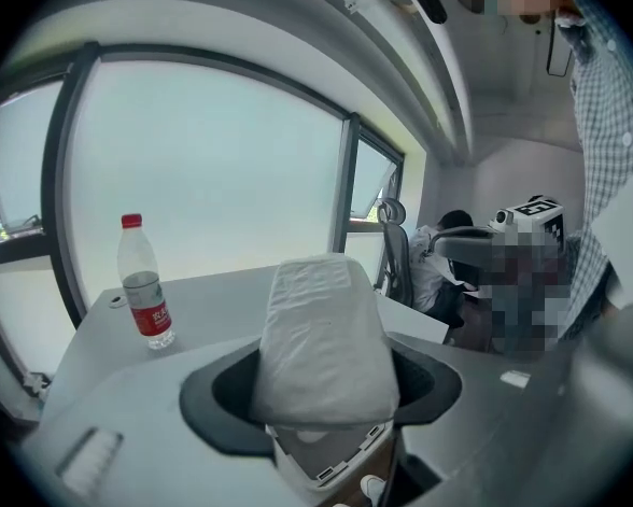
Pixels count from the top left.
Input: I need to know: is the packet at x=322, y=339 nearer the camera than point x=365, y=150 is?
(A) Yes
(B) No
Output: A
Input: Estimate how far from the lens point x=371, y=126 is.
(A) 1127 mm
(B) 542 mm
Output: A
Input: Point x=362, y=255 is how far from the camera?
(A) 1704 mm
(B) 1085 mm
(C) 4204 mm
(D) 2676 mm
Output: A
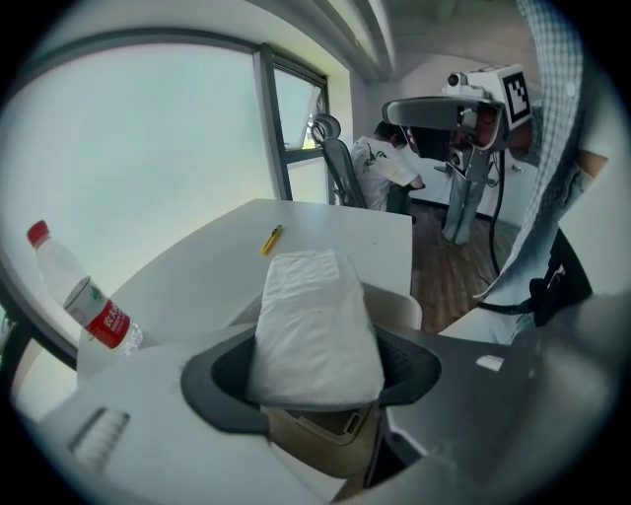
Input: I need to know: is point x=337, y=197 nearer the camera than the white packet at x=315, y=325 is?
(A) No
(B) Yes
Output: A
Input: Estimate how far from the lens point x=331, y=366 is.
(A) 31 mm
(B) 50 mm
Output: B
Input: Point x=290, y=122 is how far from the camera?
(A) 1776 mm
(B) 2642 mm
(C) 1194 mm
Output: C
